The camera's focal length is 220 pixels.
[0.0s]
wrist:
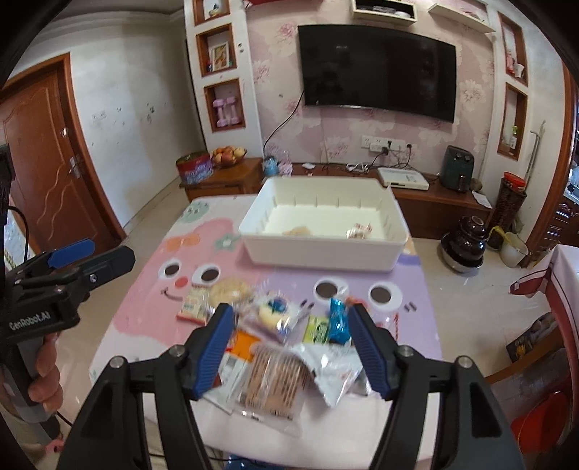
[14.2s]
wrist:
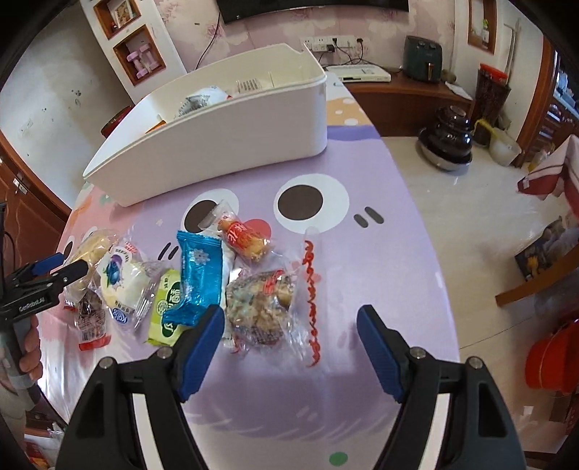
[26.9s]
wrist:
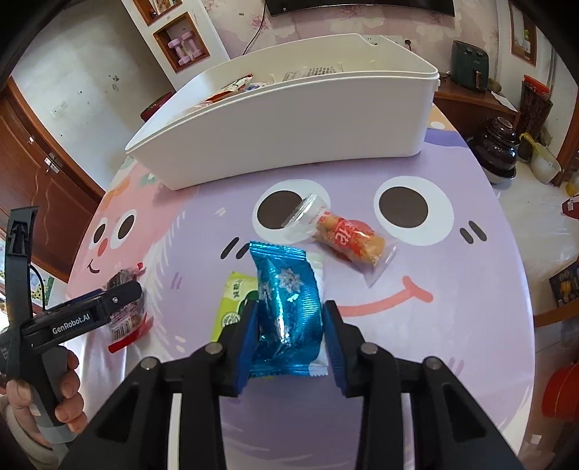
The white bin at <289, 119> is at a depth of 150mm.
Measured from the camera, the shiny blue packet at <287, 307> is 109mm away.
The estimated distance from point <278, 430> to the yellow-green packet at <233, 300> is 92mm.
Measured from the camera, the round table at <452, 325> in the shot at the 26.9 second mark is 105mm away.
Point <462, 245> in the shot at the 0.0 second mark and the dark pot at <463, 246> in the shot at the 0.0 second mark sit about 9mm from each other.
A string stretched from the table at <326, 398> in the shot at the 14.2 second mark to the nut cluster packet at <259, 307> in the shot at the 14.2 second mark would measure 76mm.
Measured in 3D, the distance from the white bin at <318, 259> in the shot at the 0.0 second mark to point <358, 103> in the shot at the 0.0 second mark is 1325mm.
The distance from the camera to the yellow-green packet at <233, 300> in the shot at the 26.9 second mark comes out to 137mm.
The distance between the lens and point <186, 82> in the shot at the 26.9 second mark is 1056mm.
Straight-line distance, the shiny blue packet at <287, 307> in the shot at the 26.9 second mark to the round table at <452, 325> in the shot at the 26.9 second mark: 104mm.
